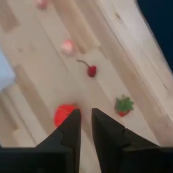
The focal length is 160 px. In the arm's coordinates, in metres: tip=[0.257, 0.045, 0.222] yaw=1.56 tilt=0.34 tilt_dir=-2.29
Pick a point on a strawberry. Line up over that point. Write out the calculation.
Strawberry: at (123, 105)
Going straight down, the gripper lands at: (105, 81)
Gap right in the picture ≈ 0.040 m
Gap up in the picture ≈ -0.050 m
Picture right, in the arm's axes = (cos(yaw), sin(yaw)) = (cos(1.56), sin(1.56)) = (0.011, 1.000)
Picture up, in the arm's axes = (-sin(yaw), cos(yaw)) = (-1.000, 0.011)
Move = gap right · picture right + gap up · picture up = 0.040 · (0.011, 1.000) + (-0.050) · (-1.000, 0.011) = (0.050, 0.039) m
New position = tip + move = (0.257, 0.045) + (0.050, 0.039) = (0.307, 0.084) m
Distance to move = √(0.050² + 0.039²) = 0.063 m
Lined up to begin with (within 0.02 m)? 0.063 ≥ 0.02, so no
